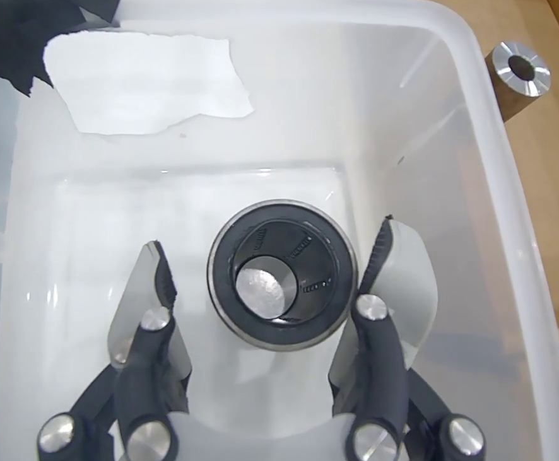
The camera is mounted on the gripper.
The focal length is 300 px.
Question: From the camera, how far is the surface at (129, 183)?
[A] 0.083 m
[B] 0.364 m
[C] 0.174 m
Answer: [C]

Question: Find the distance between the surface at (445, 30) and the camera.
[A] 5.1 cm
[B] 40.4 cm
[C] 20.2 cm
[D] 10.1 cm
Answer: [D]

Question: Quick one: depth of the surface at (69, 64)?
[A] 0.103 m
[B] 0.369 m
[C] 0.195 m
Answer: [A]

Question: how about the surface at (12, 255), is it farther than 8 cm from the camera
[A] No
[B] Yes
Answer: [B]

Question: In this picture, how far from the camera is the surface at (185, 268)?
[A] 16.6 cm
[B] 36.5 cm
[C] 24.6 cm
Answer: [A]

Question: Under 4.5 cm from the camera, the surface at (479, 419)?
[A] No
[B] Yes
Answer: [A]

